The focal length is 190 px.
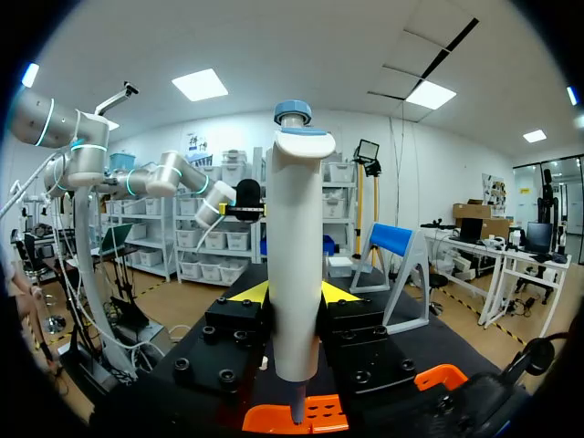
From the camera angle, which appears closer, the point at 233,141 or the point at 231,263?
the point at 231,263

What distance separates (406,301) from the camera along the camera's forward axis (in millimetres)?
535

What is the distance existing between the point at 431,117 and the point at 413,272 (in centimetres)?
252.8

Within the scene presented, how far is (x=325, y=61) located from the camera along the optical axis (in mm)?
1559

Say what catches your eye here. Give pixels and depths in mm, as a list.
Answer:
- pipette [294,265]: 85 mm

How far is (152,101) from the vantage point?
190.8 cm

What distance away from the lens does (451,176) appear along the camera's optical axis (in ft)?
8.653

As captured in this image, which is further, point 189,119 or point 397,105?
point 189,119

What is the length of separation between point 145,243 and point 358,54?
373.5cm

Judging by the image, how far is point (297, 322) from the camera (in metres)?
0.088

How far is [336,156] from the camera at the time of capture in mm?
2689

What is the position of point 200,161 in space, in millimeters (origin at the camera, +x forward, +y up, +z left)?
(2737, 840, 1532)

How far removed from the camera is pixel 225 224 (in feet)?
8.835

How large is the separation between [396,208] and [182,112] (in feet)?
12.404

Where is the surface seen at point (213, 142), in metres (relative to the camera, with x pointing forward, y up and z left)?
(2.749, 1.135, 1.316)

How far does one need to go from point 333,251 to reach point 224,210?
184.1cm

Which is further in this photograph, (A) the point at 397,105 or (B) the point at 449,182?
(B) the point at 449,182

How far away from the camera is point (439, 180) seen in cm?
265.2
